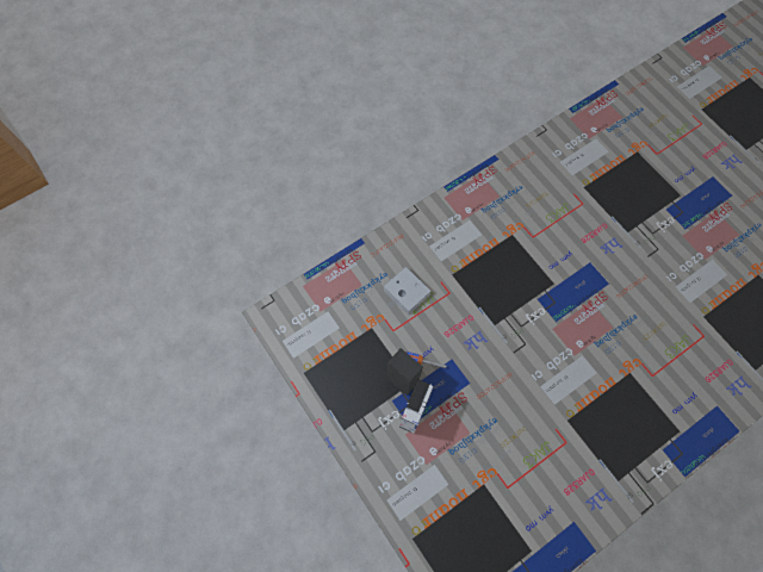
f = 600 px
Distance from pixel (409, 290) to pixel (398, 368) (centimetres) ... 22.6
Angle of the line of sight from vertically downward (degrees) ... 21
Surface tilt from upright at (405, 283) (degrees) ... 89
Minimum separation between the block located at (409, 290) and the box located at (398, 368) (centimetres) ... 11.0
